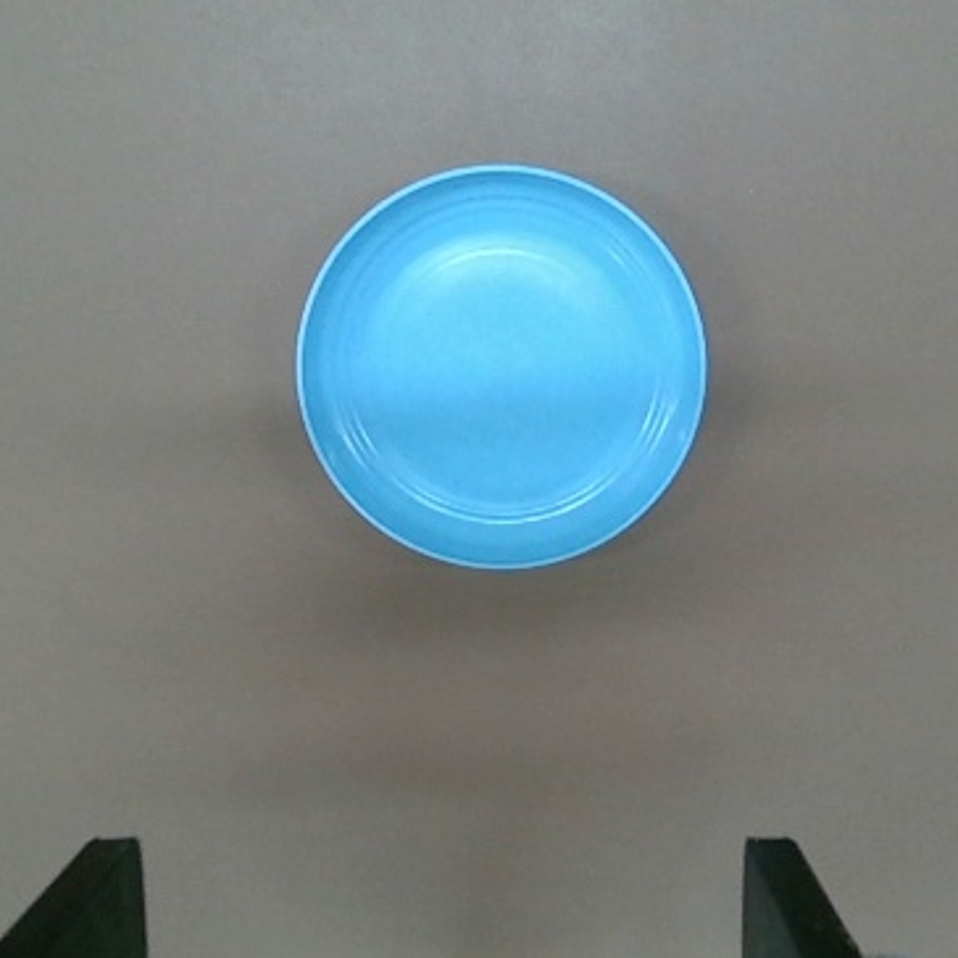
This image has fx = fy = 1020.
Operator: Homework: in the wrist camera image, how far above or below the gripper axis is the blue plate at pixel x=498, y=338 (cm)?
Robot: up: 9.9
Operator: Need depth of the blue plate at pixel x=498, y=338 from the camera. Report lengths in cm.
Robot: 50.6
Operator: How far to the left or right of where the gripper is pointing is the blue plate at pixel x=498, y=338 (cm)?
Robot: right: 0.4
